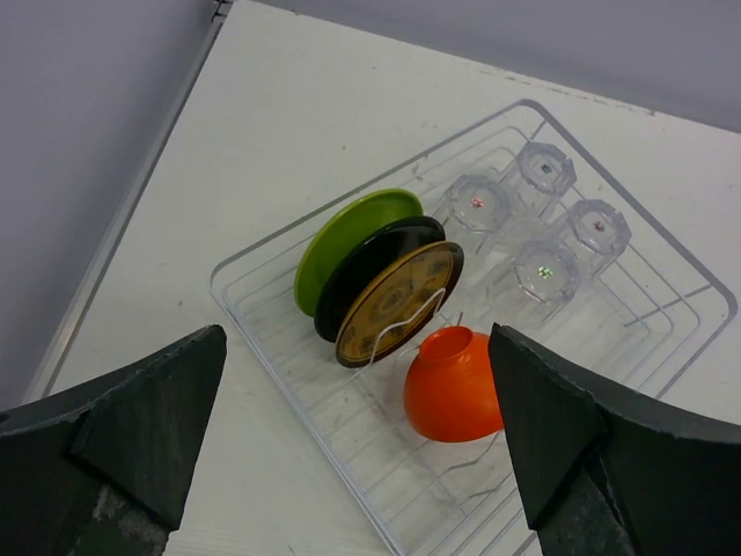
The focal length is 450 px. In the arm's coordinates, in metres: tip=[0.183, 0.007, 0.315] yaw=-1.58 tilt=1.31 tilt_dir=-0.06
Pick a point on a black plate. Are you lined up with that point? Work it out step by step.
Black plate: pixel (408, 234)
Spot straight below the gripper: (312, 452)
Offset right in the image ≈ 0.064 m
Offset up in the image ≈ 0.157 m
Image right, in the arm's axes = (cos(yaw), sin(yaw)) = (cos(-1.58), sin(-1.58)) = (-0.009, -1.000)
Image up, in the arm's axes = (-sin(yaw), cos(yaw)) = (1.000, -0.009)
Move = offset right · image right + offset up · image up = 0.064 · (-0.009, -1.000) + 0.157 · (1.000, -0.009) = (0.156, -0.065) m
Target = tip + move = (0.183, 0.007) + (0.156, -0.065) = (0.339, -0.058) m
Length of the move = √(0.156² + (-0.065)²) = 0.169 m
Lined up (within 0.02 m)? 0.169 ≥ 0.02, so no
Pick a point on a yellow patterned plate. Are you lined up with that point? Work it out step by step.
Yellow patterned plate: pixel (400, 290)
Spot straight below the gripper: (312, 452)
Offset right in the image ≈ 0.063 m
Offset up in the image ≈ 0.122 m
Image right, in the arm's axes = (cos(yaw), sin(yaw)) = (cos(-1.58), sin(-1.58)) = (-0.009, -1.000)
Image up, in the arm's axes = (-sin(yaw), cos(yaw)) = (1.000, -0.009)
Move = offset right · image right + offset up · image up = 0.063 · (-0.009, -1.000) + 0.122 · (1.000, -0.009) = (0.121, -0.064) m
Target = tip + move = (0.183, 0.007) + (0.121, -0.064) = (0.304, -0.057) m
Length of the move = √(0.121² + (-0.064)²) = 0.137 m
Lined up (within 0.02 m)? 0.137 ≥ 0.02, so no
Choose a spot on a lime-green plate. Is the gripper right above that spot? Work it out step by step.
Lime-green plate: pixel (382, 207)
Spot straight below the gripper: (312, 452)
Offset right in the image ≈ 0.042 m
Offset up in the image ≈ 0.182 m
Image right, in the arm's axes = (cos(yaw), sin(yaw)) = (cos(-1.58), sin(-1.58)) = (-0.009, -1.000)
Image up, in the arm's axes = (-sin(yaw), cos(yaw)) = (1.000, -0.009)
Move = offset right · image right + offset up · image up = 0.042 · (-0.009, -1.000) + 0.182 · (1.000, -0.009) = (0.182, -0.044) m
Target = tip + move = (0.183, 0.007) + (0.182, -0.044) = (0.365, -0.037) m
Length of the move = √(0.182² + (-0.044)²) = 0.187 m
Lined up (within 0.02 m)? 0.187 ≥ 0.02, so no
